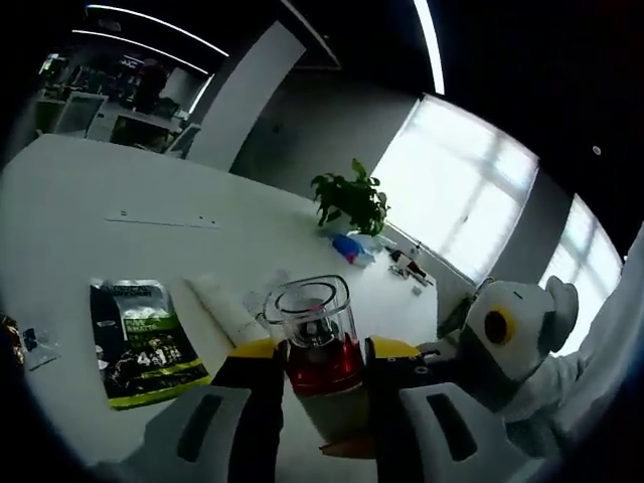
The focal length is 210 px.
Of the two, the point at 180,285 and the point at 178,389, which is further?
the point at 180,285

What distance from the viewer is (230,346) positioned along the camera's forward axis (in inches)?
8.56

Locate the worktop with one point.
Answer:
[70,200]

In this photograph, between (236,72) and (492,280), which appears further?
(236,72)

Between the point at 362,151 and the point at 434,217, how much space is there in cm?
122.6

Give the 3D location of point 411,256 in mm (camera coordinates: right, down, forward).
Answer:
(608, 107, 1434)

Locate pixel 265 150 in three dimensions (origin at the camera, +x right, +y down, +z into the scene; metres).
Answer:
(-1.041, -1.556, 3.326)

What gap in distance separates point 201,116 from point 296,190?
5.810ft

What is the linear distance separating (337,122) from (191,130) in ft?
6.801

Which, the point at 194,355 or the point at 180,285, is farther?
the point at 180,285

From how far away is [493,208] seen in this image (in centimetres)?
182.8

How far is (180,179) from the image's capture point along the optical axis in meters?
0.564

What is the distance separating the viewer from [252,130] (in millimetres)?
3528

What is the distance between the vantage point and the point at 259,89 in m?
2.327

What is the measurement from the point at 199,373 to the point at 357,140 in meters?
2.900

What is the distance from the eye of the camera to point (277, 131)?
324.3 cm

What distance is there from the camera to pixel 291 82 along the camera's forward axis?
126.90 inches

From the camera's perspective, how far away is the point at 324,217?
3.106 feet
